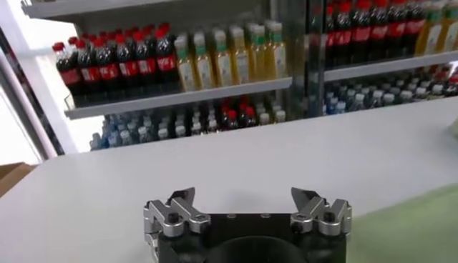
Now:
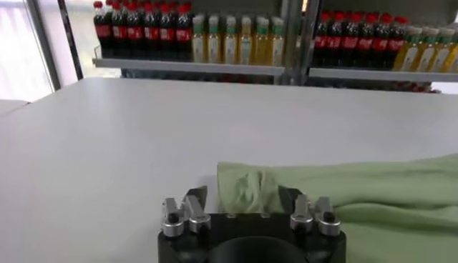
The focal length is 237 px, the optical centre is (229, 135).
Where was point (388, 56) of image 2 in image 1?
[408, 40]
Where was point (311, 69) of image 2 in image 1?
[326, 73]
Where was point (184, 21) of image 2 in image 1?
[164, 46]
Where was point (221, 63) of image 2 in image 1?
[217, 86]
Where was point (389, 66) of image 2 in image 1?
[411, 52]
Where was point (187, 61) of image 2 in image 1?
[176, 93]
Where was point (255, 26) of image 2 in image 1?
[247, 36]
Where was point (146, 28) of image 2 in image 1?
[121, 63]
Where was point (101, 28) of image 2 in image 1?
[68, 73]
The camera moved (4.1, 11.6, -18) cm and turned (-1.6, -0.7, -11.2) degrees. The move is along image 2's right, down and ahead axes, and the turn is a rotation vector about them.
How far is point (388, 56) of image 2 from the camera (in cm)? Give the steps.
Match in image 1: (408, 40)
Lens distortion: small
Without the rotation = (408, 40) rotated by (1.6, 0.7, 11.2) degrees = (430, 69)
Shift in x = 430 - 388 = 42 px
Pixels from centre = 430 - 229 = 201 px
Depth = (focal length * move right - pixels from centre * move ahead) / shift = (237 * 4.1 - 201 * (-18)) / 42 = (971.7 - (-3618)) / 42 = 4589.7 / 42 = 109.3 cm
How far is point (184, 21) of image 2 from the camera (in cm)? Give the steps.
Match in image 1: (164, 46)
Lens distortion: small
Without the rotation = (164, 46) rotated by (1.6, 0.7, 11.2) degrees = (186, 28)
Shift in y = 28 - 21 = 7 px, too small to triangulate
Depth by eye: about 102.6 cm
